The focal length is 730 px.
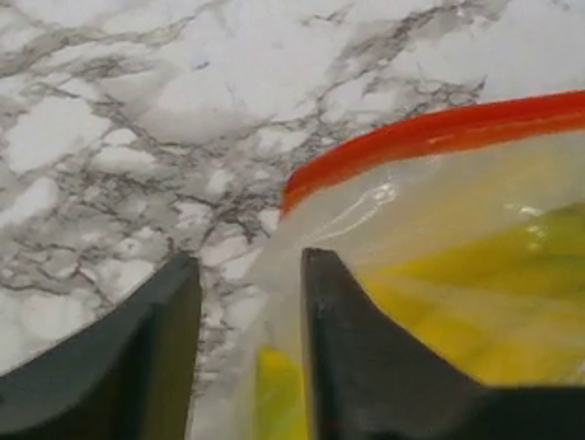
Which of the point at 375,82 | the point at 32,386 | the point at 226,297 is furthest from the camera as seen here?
the point at 375,82

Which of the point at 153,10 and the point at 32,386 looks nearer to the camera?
the point at 32,386

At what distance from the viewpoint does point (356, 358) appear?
0.09 m

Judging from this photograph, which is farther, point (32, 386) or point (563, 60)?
point (563, 60)

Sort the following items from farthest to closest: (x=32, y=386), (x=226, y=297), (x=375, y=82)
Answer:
(x=375, y=82) > (x=226, y=297) > (x=32, y=386)

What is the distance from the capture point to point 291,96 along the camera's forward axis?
41.4cm

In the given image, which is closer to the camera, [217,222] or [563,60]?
[217,222]

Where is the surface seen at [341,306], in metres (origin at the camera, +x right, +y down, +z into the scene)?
(0.007, 0.013, 0.109)

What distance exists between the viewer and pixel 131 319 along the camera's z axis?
10.4 centimetres

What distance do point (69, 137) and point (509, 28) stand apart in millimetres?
264

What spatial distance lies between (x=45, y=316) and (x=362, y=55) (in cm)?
22.6

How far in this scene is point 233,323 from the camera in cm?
37.5

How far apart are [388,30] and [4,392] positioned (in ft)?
1.26

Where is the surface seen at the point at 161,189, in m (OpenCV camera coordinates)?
(-0.071, -0.017, 0.395)

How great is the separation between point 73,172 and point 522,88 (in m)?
0.26

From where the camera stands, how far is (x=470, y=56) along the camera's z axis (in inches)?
16.71

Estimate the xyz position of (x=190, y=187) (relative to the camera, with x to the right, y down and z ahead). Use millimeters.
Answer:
(-55, -18, 395)

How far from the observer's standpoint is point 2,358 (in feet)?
1.20

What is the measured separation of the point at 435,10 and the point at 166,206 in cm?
19.8

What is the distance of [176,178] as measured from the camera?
397 millimetres

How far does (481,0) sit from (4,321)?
0.33m

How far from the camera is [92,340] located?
0.10 metres

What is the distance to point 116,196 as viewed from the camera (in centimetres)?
39.3
